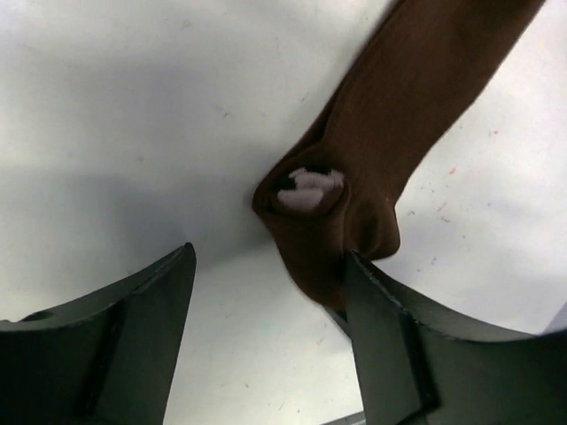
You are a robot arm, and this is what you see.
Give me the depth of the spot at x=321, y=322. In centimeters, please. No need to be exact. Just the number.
23
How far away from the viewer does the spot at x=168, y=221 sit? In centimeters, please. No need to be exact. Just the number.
14
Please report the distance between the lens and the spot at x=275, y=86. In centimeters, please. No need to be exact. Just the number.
14
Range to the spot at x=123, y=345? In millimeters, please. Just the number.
88
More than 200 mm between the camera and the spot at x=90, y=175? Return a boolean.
False
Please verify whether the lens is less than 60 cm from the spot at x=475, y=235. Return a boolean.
True
